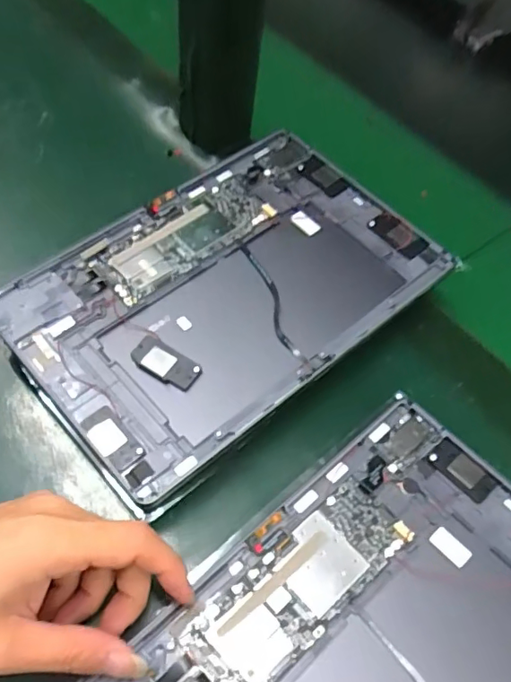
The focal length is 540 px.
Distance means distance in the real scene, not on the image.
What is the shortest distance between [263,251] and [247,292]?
38 mm

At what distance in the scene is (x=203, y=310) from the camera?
33.4 cm

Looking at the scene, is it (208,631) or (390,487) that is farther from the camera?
(390,487)

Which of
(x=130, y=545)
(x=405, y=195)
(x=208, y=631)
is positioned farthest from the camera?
(x=405, y=195)

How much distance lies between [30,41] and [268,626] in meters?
0.638

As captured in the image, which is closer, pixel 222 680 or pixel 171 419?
pixel 222 680

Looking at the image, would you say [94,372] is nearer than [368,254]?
Yes

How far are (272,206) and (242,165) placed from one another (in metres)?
0.045

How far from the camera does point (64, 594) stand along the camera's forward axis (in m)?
0.243

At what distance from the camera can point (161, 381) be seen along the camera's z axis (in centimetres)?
30.4

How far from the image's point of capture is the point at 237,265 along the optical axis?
355mm

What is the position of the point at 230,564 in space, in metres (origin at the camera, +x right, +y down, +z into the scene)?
(-0.013, 0.114, 0.255)

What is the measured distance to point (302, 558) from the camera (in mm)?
260

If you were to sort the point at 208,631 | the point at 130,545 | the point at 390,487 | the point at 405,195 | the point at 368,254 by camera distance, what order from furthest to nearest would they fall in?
the point at 405,195 > the point at 368,254 > the point at 390,487 > the point at 208,631 > the point at 130,545

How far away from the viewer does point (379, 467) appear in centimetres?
29.4

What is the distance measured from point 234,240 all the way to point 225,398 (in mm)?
118

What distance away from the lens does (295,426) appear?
1.049ft

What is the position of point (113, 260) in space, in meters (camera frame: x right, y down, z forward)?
(-0.091, -0.047, 0.345)

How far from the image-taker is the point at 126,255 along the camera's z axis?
0.349m

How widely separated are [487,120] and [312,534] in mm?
649

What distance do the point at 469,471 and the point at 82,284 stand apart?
9.99 inches

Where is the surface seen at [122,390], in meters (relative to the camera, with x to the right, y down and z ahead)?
(-0.076, 0.030, 0.300)

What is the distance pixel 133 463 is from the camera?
0.272 meters
